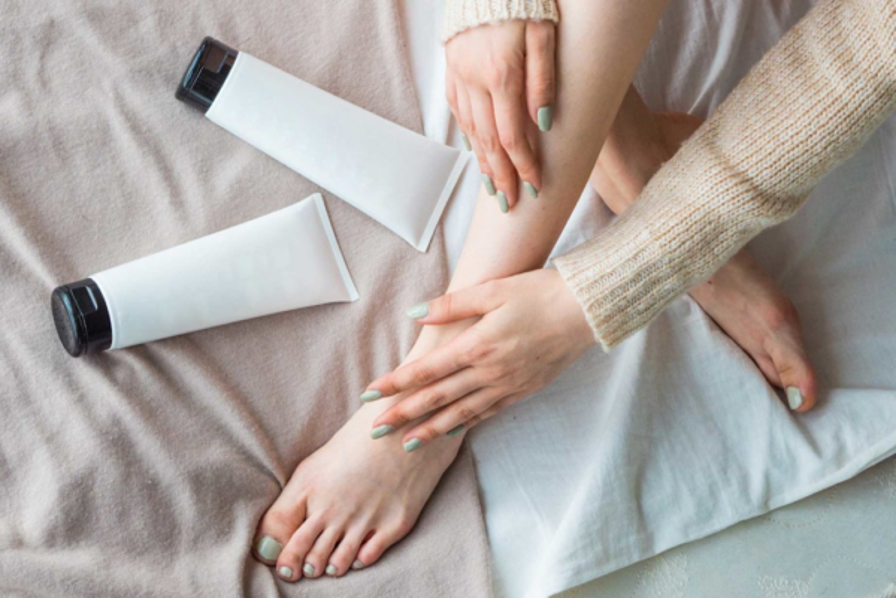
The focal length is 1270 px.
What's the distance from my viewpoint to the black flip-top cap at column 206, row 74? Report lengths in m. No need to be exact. About 0.85 m.
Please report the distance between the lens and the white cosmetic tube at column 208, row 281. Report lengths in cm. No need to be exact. About 82 cm from the camera.
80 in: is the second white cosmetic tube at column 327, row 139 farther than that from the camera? No.
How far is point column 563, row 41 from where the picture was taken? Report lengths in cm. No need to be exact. Its depth is about 75 cm.
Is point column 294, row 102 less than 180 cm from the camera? Yes.
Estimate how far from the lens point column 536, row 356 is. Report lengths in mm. Its depth is about 784 mm.
